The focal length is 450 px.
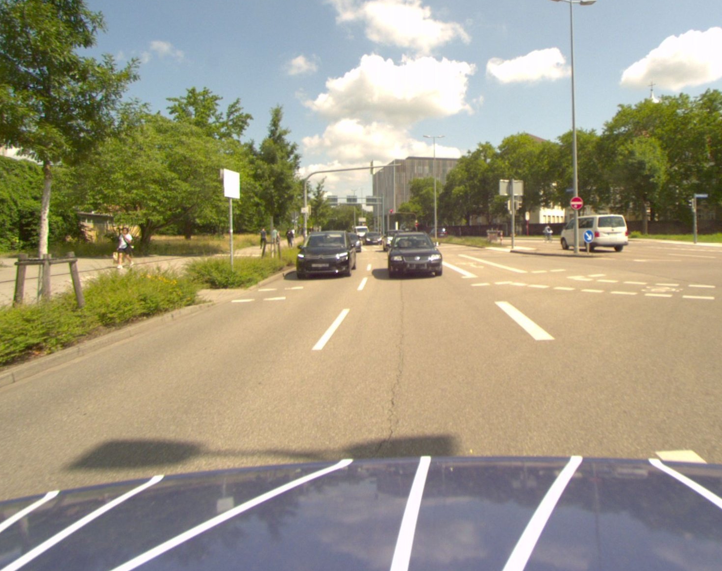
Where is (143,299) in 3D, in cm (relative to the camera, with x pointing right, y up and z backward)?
(-372, -18, -866)

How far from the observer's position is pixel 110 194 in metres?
23.3

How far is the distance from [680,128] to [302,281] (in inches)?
2180

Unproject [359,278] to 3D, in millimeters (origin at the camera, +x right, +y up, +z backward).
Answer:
(104, 280, -15834)

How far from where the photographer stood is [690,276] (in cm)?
1190

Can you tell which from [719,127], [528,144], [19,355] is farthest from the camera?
[528,144]

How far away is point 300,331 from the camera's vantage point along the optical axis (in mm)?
7910

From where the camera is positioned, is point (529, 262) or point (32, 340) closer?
point (32, 340)

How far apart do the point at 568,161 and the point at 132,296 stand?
221ft

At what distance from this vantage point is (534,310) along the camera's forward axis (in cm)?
865

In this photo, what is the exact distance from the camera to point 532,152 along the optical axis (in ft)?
232

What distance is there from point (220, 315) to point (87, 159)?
392cm

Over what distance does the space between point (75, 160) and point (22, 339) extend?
2.59 meters

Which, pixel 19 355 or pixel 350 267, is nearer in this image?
pixel 19 355

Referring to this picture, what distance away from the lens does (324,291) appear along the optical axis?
13.0 metres

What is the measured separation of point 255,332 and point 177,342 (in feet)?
3.81

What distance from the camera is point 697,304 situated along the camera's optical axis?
26.7 feet

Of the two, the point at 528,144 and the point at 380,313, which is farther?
the point at 528,144

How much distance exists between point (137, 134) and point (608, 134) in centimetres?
7265

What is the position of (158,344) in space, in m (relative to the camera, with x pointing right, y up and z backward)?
(-3.07, -0.86, -7.72)

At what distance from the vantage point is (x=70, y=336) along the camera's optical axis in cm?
673

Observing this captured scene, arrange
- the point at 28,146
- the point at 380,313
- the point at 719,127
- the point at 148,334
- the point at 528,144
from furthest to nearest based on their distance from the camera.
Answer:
the point at 528,144 → the point at 719,127 → the point at 380,313 → the point at 148,334 → the point at 28,146

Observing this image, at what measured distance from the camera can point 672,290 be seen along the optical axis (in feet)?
32.5
